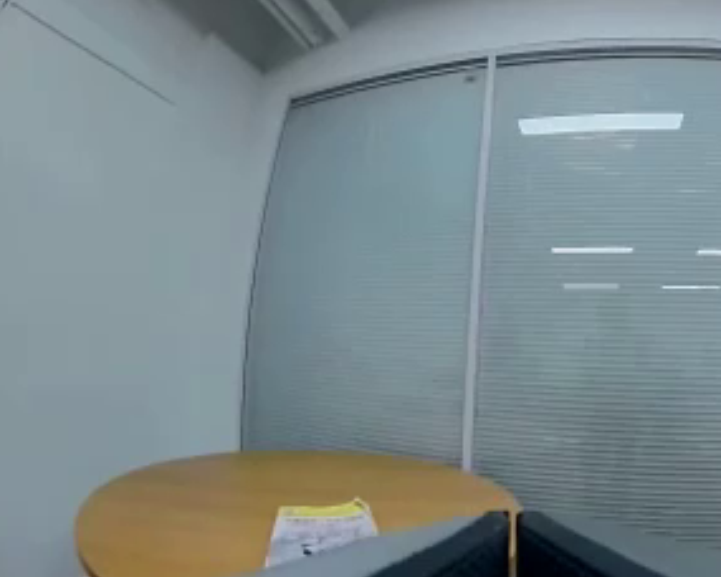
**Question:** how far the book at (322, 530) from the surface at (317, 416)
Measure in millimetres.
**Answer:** Just about 951mm.

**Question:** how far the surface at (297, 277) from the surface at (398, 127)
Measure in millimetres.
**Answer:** Just about 796mm.

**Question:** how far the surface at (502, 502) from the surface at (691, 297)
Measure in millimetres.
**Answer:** Just about 893mm.

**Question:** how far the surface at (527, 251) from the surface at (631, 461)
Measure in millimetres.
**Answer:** Just about 810mm.

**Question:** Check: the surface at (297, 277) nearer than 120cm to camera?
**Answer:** Nope

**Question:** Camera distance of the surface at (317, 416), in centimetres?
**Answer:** It's 159.0cm away.

